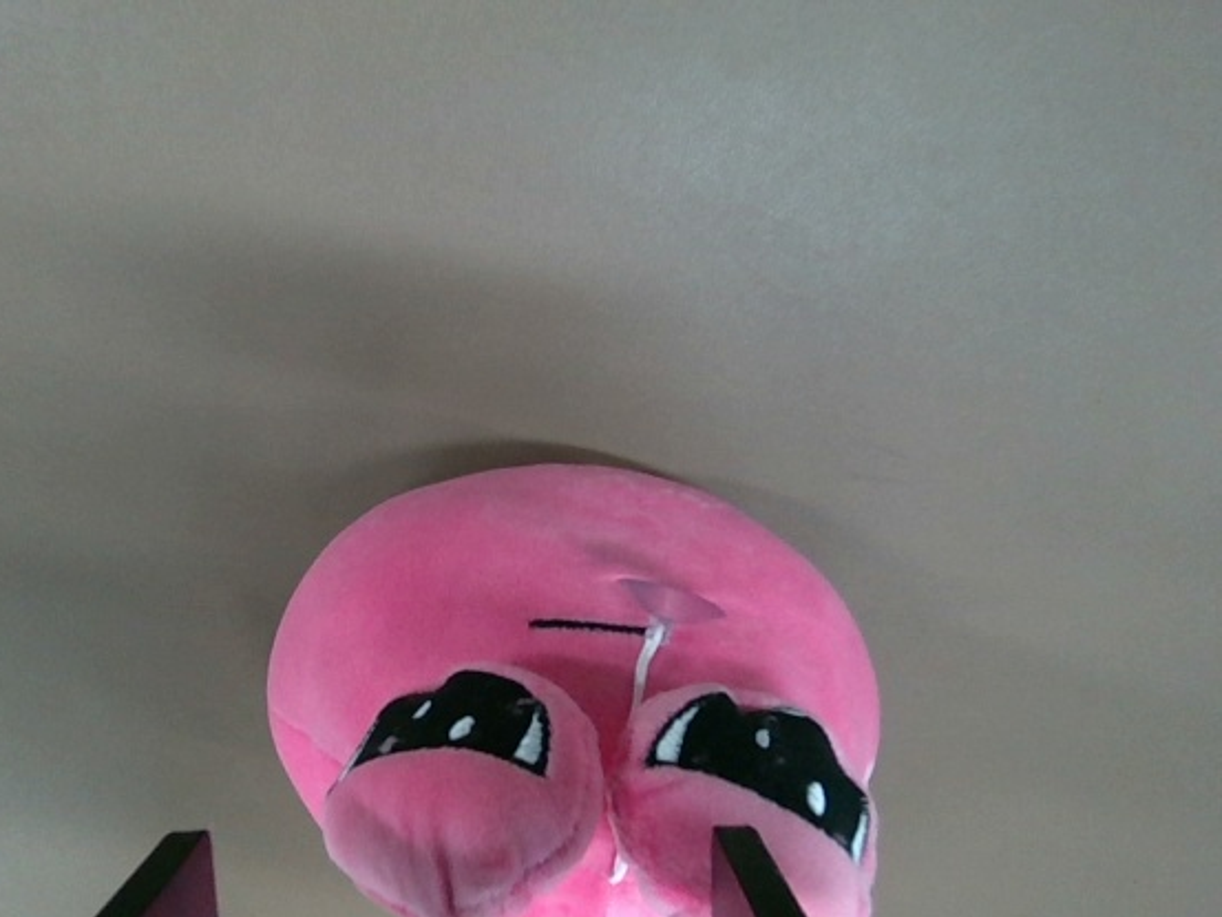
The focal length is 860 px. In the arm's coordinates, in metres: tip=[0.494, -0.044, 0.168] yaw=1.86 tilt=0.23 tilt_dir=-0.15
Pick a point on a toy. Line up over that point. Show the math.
Toy: at (571, 741)
Spot straight below the gripper: (463, 845)
Error right in the picture ≈ 0.019 m
Error up in the picture ≈ 0.008 m
Picture right, in the arm's axes = (cos(yaw), sin(yaw)) = (cos(1.86), sin(1.86)) = (-0.285, 0.958)
Picture up, in the arm's axes = (-sin(yaw), cos(yaw)) = (-0.958, -0.285)
Move = error right × picture right + error up × picture up = 0.019 × (-0.285, 0.958) + 0.008 × (-0.958, -0.285) = (-0.013, 0.016) m
New position = tip + move = (0.494, -0.044) + (-0.013, 0.016) = (0.481, -0.028) m
Length of the move = √((-0.013)² + 0.016²) = 0.021 m
Lined up to begin with (within 0.02 m)? 0.021 ≥ 0.02, so no
